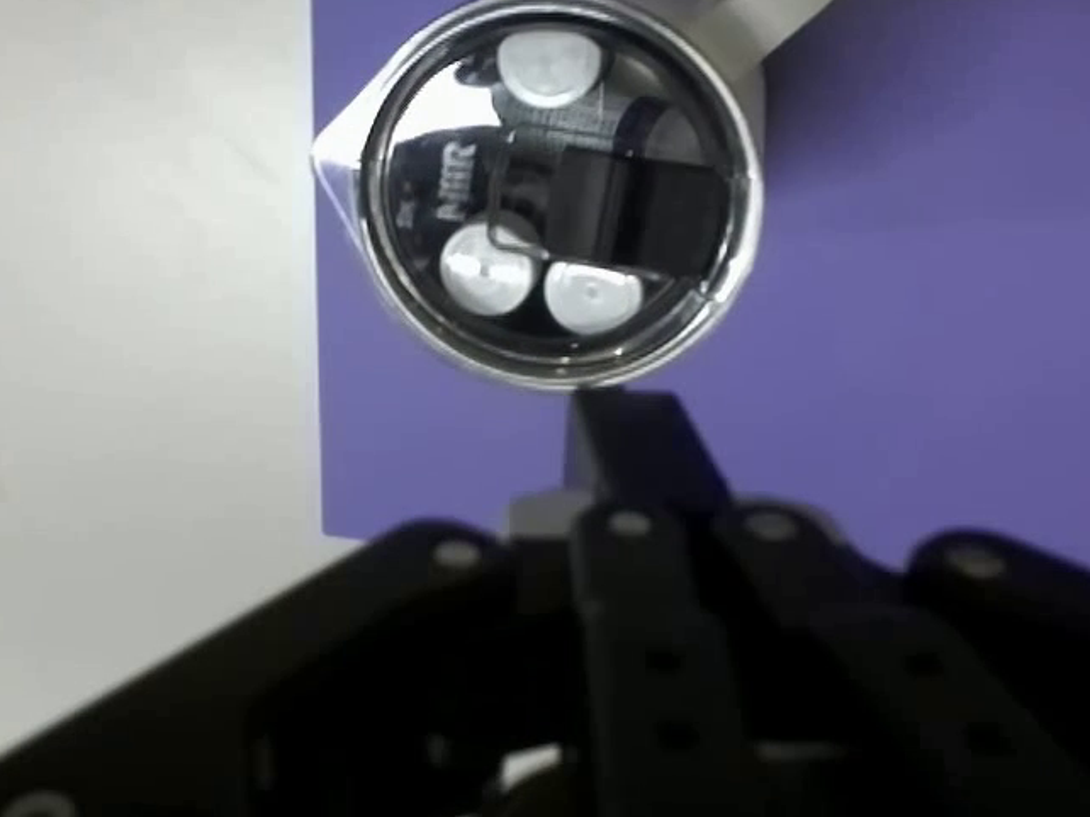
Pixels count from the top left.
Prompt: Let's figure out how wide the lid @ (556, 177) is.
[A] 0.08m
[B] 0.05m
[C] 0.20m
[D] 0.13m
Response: [A] 0.08m

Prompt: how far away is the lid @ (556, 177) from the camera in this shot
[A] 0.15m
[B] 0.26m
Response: [B] 0.26m

